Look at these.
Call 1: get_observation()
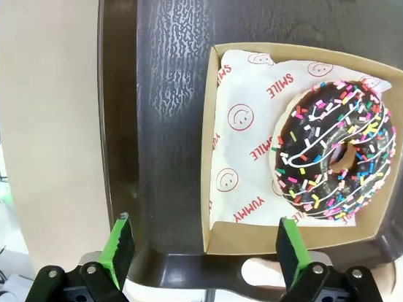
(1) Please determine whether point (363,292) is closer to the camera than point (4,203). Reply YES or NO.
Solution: YES
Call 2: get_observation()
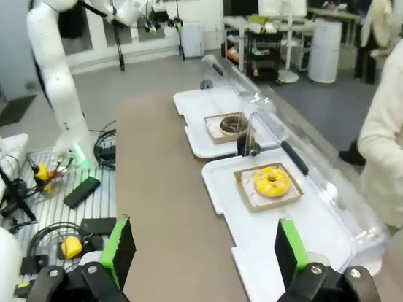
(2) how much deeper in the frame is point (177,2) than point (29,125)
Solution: Looks like 101.4 centimeters.
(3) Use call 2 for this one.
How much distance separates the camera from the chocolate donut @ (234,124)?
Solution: 88.8 centimeters from the camera.
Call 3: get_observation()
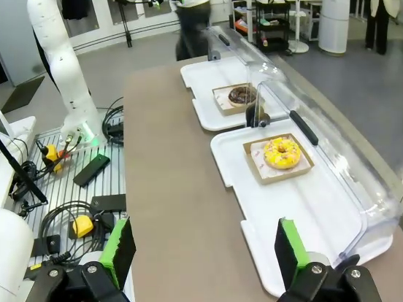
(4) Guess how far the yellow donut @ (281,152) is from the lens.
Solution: It's roughly 66.3 centimeters from the lens.
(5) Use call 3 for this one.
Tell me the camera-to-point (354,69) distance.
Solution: Roughly 276.3 centimeters.
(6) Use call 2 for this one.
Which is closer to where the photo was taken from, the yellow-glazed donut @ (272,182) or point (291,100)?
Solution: Should be the yellow-glazed donut @ (272,182).
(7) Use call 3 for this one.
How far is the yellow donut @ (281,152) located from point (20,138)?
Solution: About 110.5 centimeters.
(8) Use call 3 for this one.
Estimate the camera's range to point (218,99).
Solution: Depth: 87.7 centimeters.
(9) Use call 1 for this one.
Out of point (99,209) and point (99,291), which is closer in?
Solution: Going with point (99,291).
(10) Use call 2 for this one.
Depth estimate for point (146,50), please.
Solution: 453.8 centimeters from the camera.
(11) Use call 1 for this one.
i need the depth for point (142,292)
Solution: Around 50.3 centimeters.
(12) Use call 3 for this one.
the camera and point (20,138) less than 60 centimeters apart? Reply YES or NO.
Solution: NO
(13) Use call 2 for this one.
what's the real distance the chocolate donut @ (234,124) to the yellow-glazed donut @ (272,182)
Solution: Best guess: 29.4 centimeters.
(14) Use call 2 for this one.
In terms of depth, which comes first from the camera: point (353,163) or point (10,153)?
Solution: Pretty sure it's point (10,153).
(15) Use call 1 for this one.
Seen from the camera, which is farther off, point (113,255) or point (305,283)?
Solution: Point (113,255) is further away.
